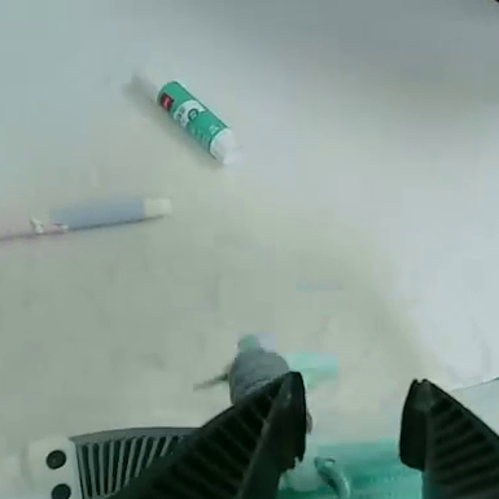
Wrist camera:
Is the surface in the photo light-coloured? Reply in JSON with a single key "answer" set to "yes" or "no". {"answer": "yes"}
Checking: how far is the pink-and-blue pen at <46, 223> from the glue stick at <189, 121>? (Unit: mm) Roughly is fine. 104
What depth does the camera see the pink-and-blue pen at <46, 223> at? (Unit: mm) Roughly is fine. 342
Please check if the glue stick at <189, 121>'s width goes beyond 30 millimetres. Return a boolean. False
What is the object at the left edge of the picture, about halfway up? A pink and blue pen
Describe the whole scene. A gripper with black, ridged fingers reaches in over a pale surface with a few small items scattered on it. A green and white tube lies toward the top, and a slim pink and blue pen comes in from the left. Near the gripper there is a small grey object, something translucent green, and a dark slotted piece with a white end.
